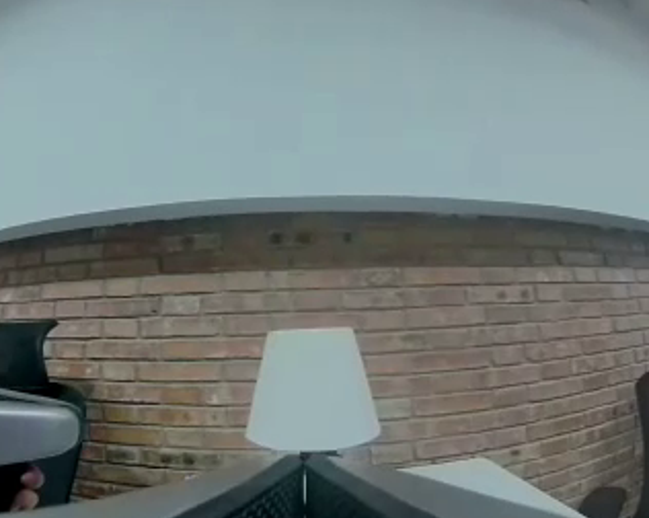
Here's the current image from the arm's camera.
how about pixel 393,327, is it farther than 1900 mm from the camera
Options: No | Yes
No
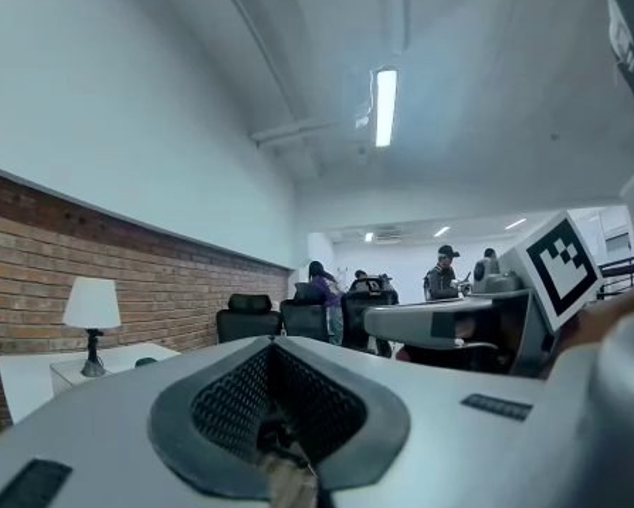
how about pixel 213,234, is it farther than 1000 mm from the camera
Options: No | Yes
Yes
